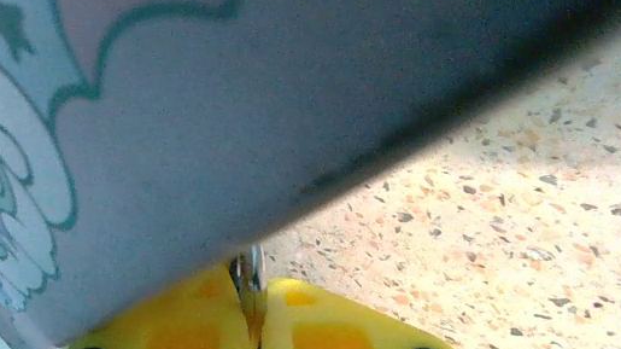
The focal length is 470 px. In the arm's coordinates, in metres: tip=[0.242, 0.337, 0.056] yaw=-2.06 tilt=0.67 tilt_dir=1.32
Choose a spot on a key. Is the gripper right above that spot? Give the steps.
Key: at (249, 272)
Where the gripper would land: (363, 172)
Offset right in the image ~ 0.001 m
Offset up in the image ~ 0.013 m, after correcting for the viewing angle (in raw pixels, the point is below the landing spot)
Image right, in the arm's axes = (cos(yaw), sin(yaw)) = (cos(-2.06), sin(-2.06)) = (-0.470, -0.883)
Image up, in the arm's axes = (-sin(yaw), cos(yaw)) = (0.883, -0.470)
Move = offset right * image right + offset up * image up = 0.001 * (-0.470, -0.883) + 0.013 * (0.883, -0.470) = (0.011, -0.007) m
New position = tip + move = (0.242, 0.337) + (0.011, -0.007) = (0.253, 0.330) m
Length of the move = sqrt(0.011**2 + (-0.007)**2) = 0.013 m
Lined up (within 0.02 m)? 0.013 < 0.02, so yes
